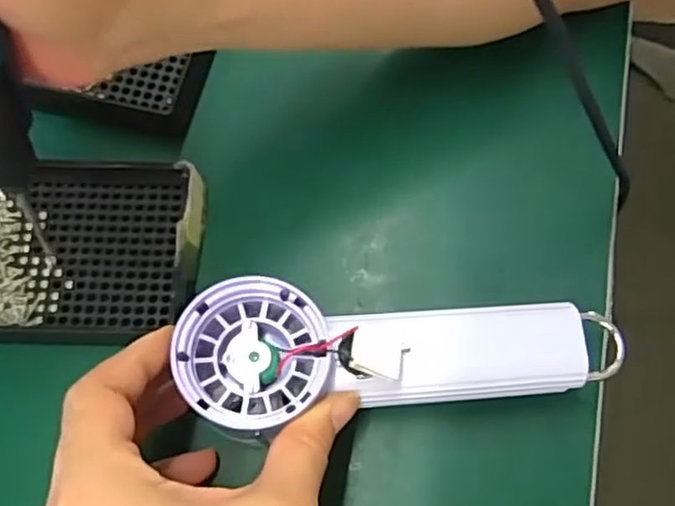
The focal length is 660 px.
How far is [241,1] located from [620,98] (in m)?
0.218

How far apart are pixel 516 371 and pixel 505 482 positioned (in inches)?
2.23

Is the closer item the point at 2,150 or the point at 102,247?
the point at 2,150

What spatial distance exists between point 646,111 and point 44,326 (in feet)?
1.468

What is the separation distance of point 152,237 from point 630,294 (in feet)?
1.092

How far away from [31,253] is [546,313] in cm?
24.9

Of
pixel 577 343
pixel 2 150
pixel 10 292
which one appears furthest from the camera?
pixel 10 292

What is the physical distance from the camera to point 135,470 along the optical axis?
21.1 cm

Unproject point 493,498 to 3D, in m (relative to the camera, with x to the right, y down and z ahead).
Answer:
(0.073, 0.114, 0.288)

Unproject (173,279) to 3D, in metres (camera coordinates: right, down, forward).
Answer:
(-0.078, 0.015, 0.327)

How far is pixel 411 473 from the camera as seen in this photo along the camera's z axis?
29.6cm

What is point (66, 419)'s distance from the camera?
0.737 ft

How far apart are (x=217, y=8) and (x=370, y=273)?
145 millimetres

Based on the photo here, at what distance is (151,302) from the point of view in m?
0.324

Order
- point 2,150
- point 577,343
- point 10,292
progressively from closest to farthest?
1. point 2,150
2. point 577,343
3. point 10,292

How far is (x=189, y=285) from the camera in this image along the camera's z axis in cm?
33.5

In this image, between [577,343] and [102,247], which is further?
[102,247]

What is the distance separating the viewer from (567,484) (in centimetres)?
28.7

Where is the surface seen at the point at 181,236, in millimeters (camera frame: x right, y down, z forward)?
(-74, -6, 328)

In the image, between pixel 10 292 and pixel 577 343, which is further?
pixel 10 292

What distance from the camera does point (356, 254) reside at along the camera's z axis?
1.127 feet

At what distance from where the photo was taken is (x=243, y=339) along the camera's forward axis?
0.901 feet

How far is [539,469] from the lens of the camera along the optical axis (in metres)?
0.292
